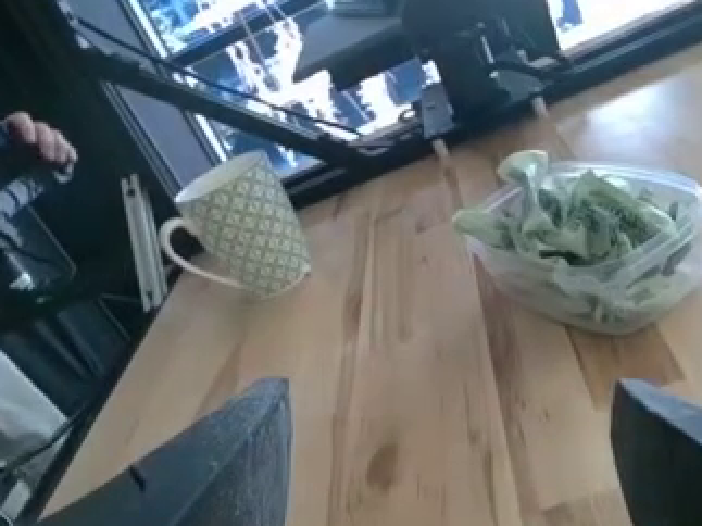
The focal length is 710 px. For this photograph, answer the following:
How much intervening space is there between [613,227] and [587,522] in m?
0.153

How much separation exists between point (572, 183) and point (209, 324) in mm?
338

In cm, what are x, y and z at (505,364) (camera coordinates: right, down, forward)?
(8.4, 5.5, 37.9)

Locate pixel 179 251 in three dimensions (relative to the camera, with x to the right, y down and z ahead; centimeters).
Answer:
(-17.8, -1.2, 74.4)

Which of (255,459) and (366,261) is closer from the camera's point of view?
(255,459)

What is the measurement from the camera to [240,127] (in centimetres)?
78.4

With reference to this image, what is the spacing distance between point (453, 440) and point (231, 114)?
0.533 metres

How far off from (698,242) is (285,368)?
0.884 feet

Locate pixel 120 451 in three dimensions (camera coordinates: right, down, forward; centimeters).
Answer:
(-15.7, 12.9, 48.5)

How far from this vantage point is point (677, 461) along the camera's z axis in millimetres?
82

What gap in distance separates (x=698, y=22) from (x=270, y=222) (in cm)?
45.0

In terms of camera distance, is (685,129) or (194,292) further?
(194,292)

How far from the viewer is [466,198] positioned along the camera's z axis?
0.590 metres

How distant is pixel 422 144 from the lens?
0.730 m

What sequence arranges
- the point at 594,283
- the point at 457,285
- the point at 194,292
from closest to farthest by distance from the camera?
the point at 594,283
the point at 457,285
the point at 194,292

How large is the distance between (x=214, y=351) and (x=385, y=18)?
347mm

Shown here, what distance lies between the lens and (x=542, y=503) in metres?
0.288

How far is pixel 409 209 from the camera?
2.051 feet

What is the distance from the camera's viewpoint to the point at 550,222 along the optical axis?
384mm

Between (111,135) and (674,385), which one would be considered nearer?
(674,385)

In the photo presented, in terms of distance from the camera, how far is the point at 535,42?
0.713 m

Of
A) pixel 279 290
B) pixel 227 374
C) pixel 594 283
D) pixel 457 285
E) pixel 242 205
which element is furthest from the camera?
pixel 279 290

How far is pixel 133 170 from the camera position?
81.3 cm
